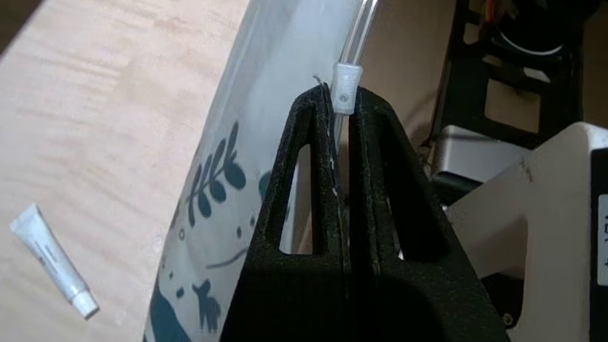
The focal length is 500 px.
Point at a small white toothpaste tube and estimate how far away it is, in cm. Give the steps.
Position in the image: (31, 228)
Opposite edges: (21, 214), (97, 311)
Apparent size = √((97 - 21)² + (311 - 214)²) = 123 px
True size ≈ 7.3 cm
Depth = focal length × true size / apparent size = 500 × 7.3 / 123 = 29.7 cm
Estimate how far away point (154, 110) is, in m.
0.339
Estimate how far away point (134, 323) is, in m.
0.290
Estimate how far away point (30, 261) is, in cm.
29.1
